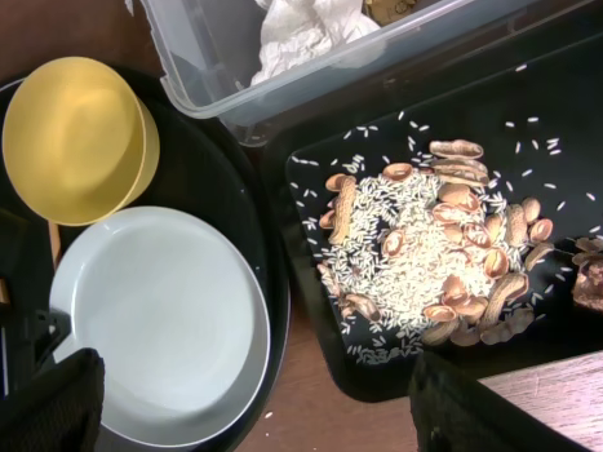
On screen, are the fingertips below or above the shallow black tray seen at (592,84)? below
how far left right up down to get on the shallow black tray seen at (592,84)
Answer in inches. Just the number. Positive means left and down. (-8.3, -1.6)
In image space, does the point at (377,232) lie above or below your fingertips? above
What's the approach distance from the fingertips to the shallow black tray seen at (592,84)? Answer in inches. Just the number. 8.0
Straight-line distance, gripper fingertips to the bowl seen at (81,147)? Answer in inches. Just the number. 11.7
